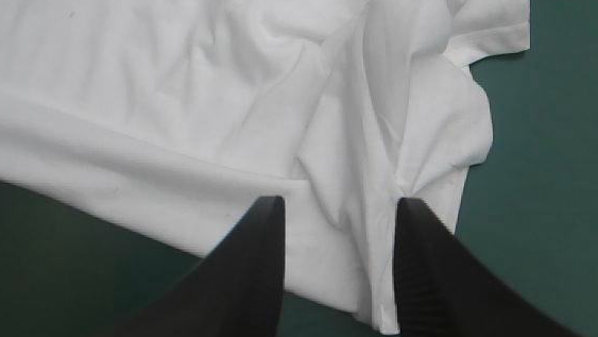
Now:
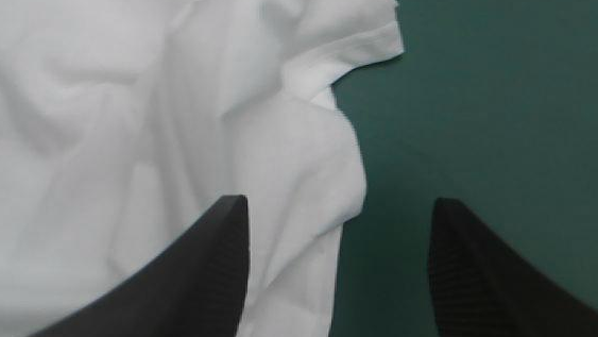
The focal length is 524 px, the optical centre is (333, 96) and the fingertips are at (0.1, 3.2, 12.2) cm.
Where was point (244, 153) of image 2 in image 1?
[412, 91]
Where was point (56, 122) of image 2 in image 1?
[268, 59]
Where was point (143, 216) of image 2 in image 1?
[326, 130]
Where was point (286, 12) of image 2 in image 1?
out of view
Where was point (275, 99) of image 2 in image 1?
[437, 59]
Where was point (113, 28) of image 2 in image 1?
[311, 2]
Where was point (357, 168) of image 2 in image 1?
[487, 124]
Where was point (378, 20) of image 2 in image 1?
[516, 18]
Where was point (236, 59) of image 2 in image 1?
[426, 18]
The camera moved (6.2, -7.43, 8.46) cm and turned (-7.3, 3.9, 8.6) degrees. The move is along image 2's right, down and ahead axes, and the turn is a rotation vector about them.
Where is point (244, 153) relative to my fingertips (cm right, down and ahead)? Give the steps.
Match in image 1: (412, 91)
Lens distortion: small
Corrected for the turn = (412, 91) rotated by (7.3, -3.9, -8.6) degrees = (370, 15)
Parallax in y = 15 - 153 = -138 px
Pixels from centre = 15 - 96 = -81 px
Depth = (focal length × move down - pixels from centre × move ahead) / parallax = (524 × (-7.43) - (-81) × 8.46) / (-138) = (-3893.32 - (-685.26)) / (-138) = -3208.06 / (-138) = 23.2 cm
Right of the camera = (x - centre x) × depth / focal length = (244 - 333) × 23.2 / 524 = -3.9 cm
Down from the camera = (y - centre y) × depth / focal length = (153 - 96) × 23.2 / 524 = 2.5 cm
Offset = (right, down, depth) - fingertips = (-3.9, 2.5, 23.2) - (0.1, 3.2, 12.2) = (-4.0, -0.7, 11.0) cm
Between the fingers? no
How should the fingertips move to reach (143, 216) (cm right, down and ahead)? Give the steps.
Match in image 1: (326, 130)
Lens distortion: small
Corrected for the turn = (326, 130) rotated by (7.3, -3.9, -8.6) degrees = (290, 67)
Parallax in y = 67 - 216 = -149 px
Pixels from centre = 67 - 96 = -29 px
Depth = (focal length × move down - pixels from centre × move ahead) / parallax = (524 × (-7.43) - (-29) × 8.46) / (-149) = (-3893.32 - (-245.34)) / (-149) = -3647.98 / (-149) = 24.5 cm
Right of the camera ≈ -8.7 cm
Down from the camera ≈ 5.5 cm
Offset = (right, down, depth) - fingertips = (-8.7, 5.5, 24.5) - (0.1, 3.2, 12.2) = (-8.8, 2.3, 12.3) cm
Between the fingers? no
